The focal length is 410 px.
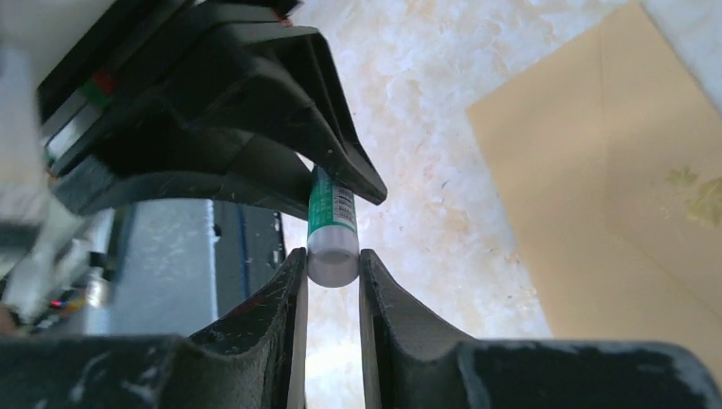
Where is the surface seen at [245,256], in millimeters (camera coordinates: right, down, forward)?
(-124, 55, 436)

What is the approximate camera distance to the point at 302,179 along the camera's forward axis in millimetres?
182

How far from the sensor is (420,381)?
45mm

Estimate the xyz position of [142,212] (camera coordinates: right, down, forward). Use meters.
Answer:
(-0.354, 0.013, 0.649)

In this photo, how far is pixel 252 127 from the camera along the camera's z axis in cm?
11.7

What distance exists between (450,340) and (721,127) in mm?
203

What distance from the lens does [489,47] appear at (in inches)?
11.25

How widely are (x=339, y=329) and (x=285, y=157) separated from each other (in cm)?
19.5

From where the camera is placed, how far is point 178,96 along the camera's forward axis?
8.8cm

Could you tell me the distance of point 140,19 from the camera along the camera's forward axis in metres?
0.086

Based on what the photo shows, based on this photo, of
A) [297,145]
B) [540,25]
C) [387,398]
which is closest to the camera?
[387,398]

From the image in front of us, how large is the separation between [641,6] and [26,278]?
112.1 centimetres

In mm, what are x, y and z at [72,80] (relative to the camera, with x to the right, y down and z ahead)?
(-64, -27, 88)

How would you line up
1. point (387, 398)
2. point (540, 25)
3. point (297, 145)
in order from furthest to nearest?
point (540, 25) > point (297, 145) > point (387, 398)

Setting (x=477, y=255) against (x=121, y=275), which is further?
(x=121, y=275)

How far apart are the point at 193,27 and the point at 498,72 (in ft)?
0.785

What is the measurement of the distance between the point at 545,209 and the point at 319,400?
0.228 m

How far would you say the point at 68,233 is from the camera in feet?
2.808

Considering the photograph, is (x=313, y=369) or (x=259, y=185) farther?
(x=313, y=369)

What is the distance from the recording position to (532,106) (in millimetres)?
257

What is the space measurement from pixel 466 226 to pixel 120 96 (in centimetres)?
22.5

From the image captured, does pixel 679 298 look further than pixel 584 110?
No

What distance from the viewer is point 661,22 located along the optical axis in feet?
0.718
